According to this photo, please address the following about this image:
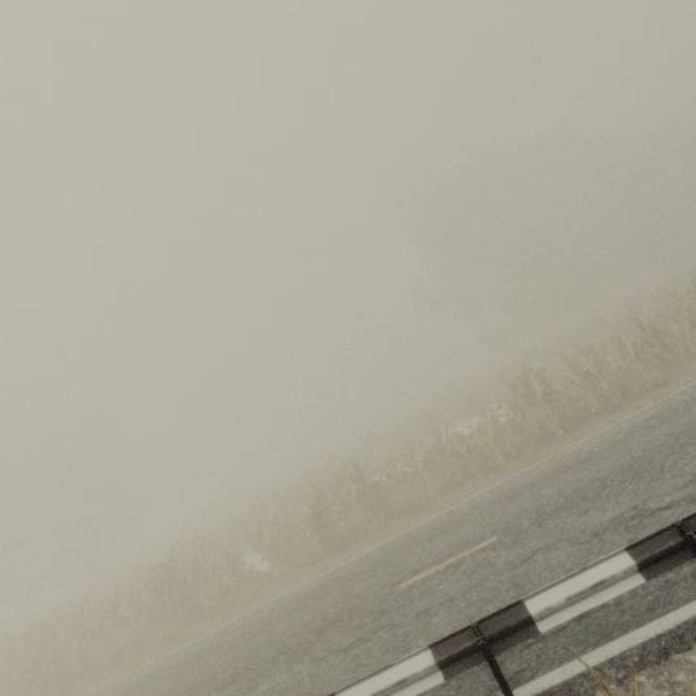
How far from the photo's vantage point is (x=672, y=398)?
38.5 ft

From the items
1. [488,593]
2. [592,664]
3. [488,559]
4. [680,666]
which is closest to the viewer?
[680,666]

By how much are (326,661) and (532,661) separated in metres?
3.24

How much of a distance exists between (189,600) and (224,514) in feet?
102

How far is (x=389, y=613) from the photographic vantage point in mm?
8155

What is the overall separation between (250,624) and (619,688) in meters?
8.30

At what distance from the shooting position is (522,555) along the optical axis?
7770mm

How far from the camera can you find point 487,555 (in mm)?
8377

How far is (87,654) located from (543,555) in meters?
15.6

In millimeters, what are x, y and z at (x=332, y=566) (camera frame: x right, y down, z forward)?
(-422, 5090, 12897)

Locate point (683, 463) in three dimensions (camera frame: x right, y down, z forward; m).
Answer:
(4.78, 1.58, 8.00)

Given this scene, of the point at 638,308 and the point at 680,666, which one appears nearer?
the point at 680,666

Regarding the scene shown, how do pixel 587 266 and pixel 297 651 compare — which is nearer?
pixel 297 651

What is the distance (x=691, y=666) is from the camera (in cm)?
475

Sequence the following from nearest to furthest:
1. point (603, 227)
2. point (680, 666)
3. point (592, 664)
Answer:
point (680, 666) → point (592, 664) → point (603, 227)

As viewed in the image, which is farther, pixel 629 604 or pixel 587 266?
pixel 587 266
